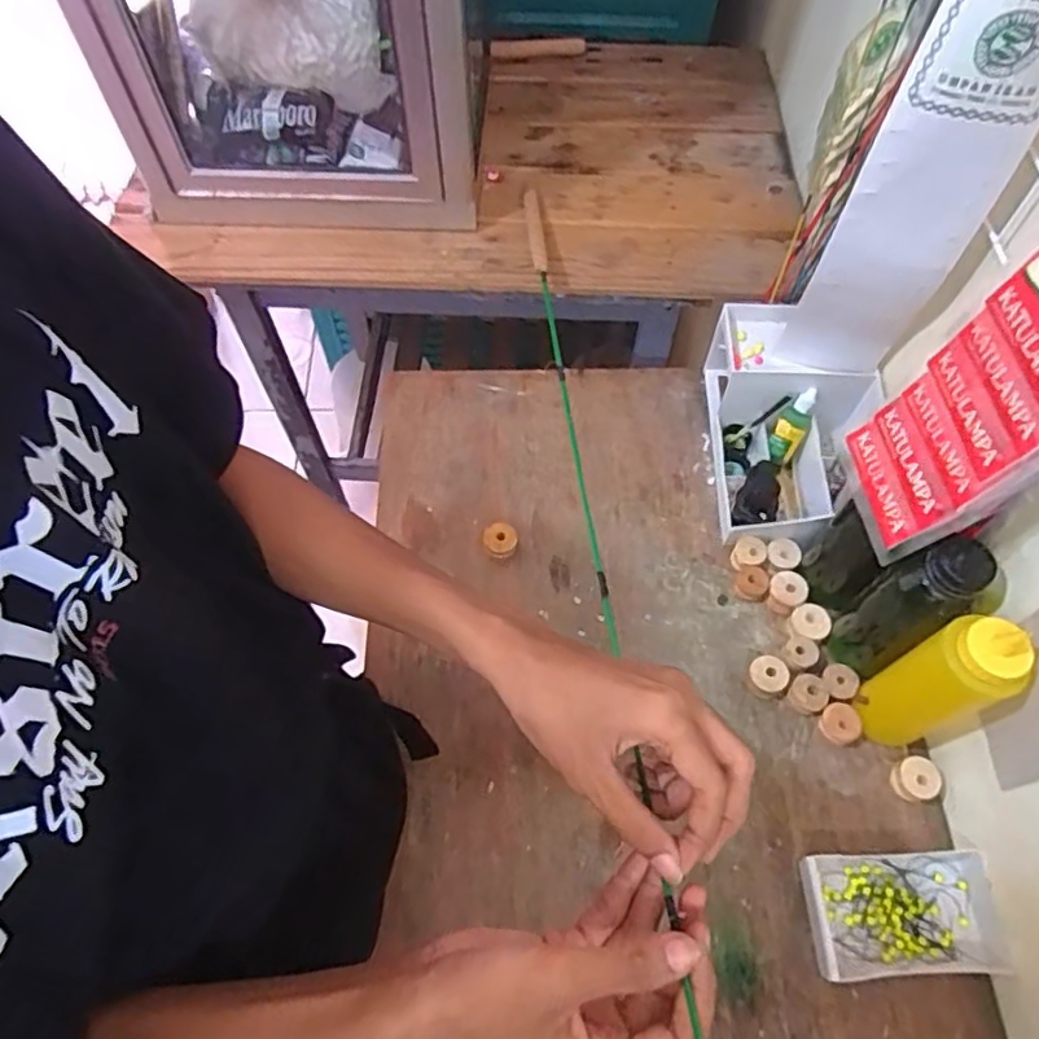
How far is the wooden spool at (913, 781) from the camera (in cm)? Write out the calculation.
Opposite edges: (889, 778), (943, 778)
True size ≈ 4.5 cm
Apparent size = 943 - 889 = 54 px
Focal length ≈ 740 px
Depth = focal length · true size / apparent size = 740 · 4.5 / 54 = 61.7 cm
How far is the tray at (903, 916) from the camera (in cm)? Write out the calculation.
Opposite edges: (808, 920), (993, 909)
True size ≈ 14.4 cm
Apparent size = √((993 - 808)² + (920 - 909)²) = 185 px
Depth = focal length · true size / apparent size = 740 · 14.4 / 185 = 57.6 cm
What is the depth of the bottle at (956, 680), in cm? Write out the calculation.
Opposite edges: (860, 721), (1030, 636)
True size ≈ 14.8 cm
Apparent size = √((1030 - 860)² + (721 - 636)²) = 190 px
Depth = focal length · true size / apparent size = 740 · 14.8 / 190 = 57.6 cm
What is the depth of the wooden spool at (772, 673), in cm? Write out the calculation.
Opposite edges: (748, 675), (790, 675)
True size ≈ 3.8 cm
Apparent size = 790 - 748 = 42 px
Depth = focal length · true size / apparent size = 740 · 3.8 / 42 = 67.0 cm
